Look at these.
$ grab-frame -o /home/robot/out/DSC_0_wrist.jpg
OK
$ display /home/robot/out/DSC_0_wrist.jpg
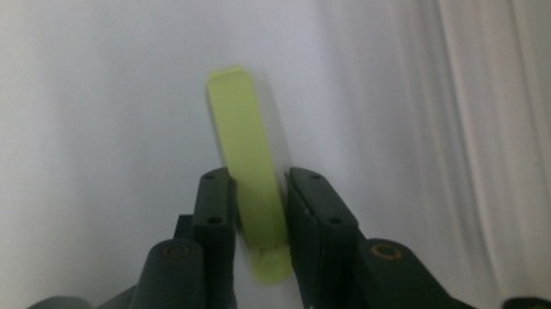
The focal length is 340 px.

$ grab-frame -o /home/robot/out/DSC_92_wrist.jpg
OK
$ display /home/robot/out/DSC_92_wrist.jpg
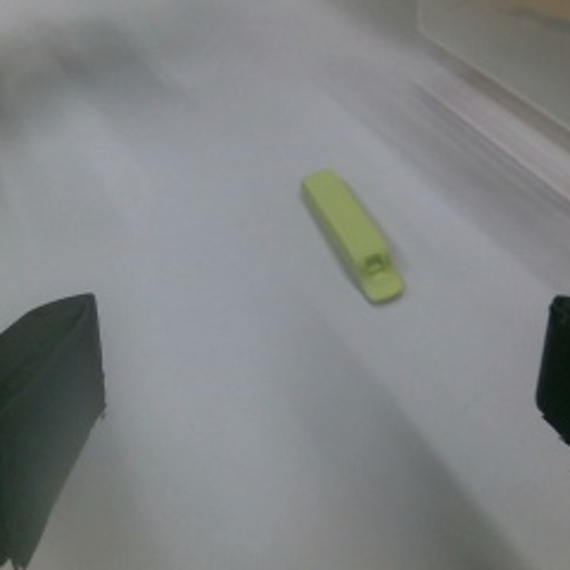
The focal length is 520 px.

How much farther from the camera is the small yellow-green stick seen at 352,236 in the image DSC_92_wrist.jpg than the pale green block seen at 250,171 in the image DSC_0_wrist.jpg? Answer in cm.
10 cm

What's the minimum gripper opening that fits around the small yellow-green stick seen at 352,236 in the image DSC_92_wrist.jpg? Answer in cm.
about 2 cm

